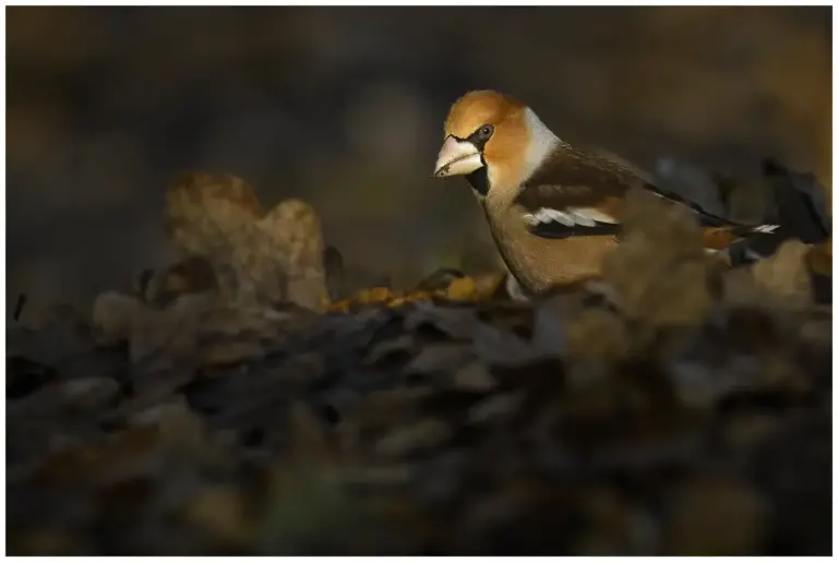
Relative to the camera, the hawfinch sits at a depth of 0.659 metres.
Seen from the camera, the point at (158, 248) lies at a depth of 0.682 metres.
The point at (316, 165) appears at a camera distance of 0.687 metres.
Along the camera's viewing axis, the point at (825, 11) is 0.658 metres out.
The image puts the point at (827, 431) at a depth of 0.571 metres.
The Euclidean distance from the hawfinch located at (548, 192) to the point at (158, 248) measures 0.191 metres.
